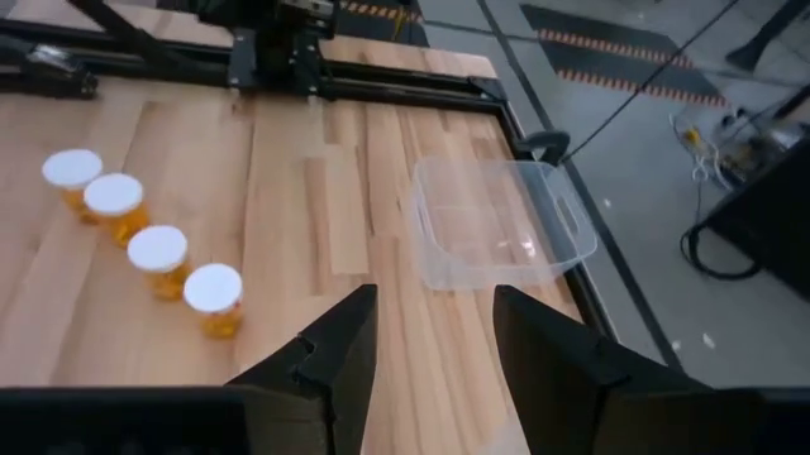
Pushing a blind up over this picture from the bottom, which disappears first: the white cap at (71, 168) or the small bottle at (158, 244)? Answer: the small bottle
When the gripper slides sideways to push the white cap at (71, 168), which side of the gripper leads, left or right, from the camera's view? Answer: left
